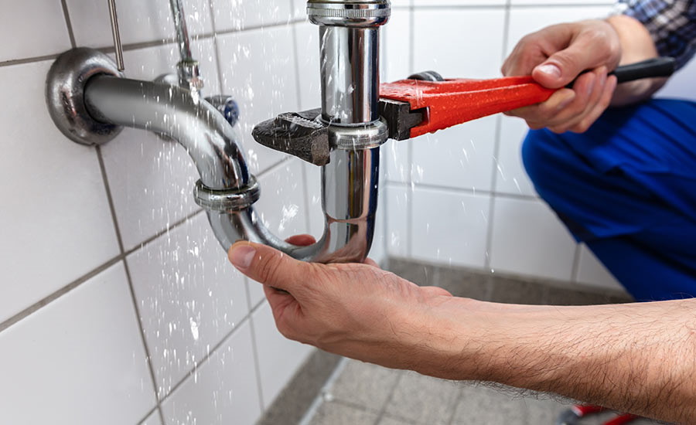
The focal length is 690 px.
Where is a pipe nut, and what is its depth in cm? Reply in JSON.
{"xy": [226, 197], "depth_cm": 52.9}
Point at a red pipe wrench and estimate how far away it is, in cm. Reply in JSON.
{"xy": [475, 96], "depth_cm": 59.3}
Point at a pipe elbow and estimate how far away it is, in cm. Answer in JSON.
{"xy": [172, 124], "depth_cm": 51.3}
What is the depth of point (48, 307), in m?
0.531
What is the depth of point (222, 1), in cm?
67.1
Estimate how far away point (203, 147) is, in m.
0.510
